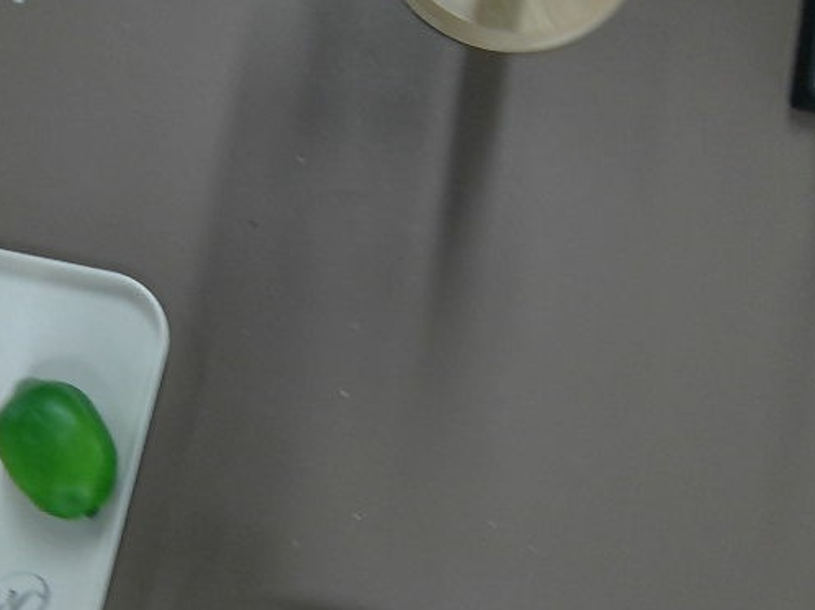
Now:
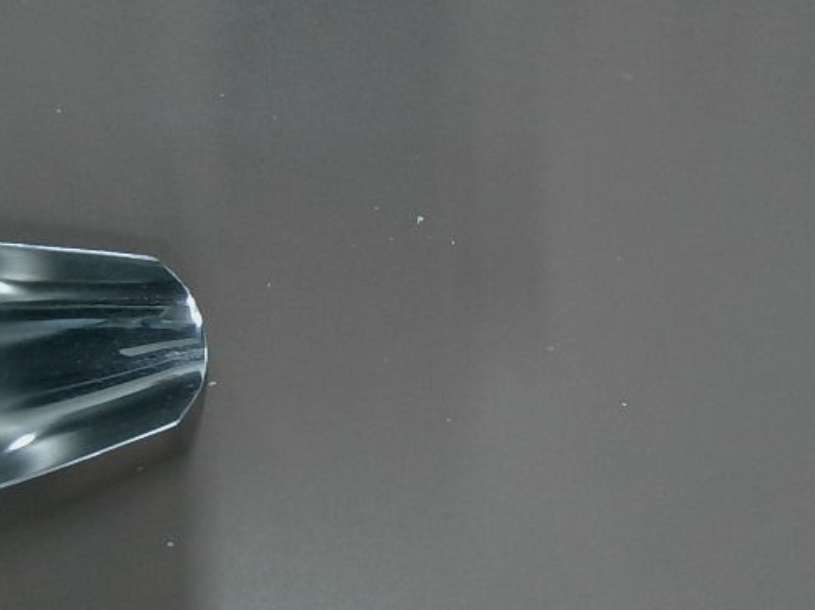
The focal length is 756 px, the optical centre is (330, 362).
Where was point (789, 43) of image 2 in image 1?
out of view
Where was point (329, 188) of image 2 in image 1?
out of view
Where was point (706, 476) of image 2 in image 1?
out of view
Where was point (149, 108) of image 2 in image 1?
[433, 528]
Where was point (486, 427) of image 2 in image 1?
out of view
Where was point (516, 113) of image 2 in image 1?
[737, 578]
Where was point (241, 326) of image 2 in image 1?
out of view
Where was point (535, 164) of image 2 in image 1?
out of view
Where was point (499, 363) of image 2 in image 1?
out of view
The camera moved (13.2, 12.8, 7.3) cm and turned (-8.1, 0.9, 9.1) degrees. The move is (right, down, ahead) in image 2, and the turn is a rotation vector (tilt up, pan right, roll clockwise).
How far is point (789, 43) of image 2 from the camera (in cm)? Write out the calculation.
Match in image 1: out of view, so can't triangulate
Depth by eye ≈ 32.9 cm
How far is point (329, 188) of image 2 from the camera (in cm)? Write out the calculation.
Match in image 1: out of view, so can't triangulate
Depth by eye ≈ 32.5 cm
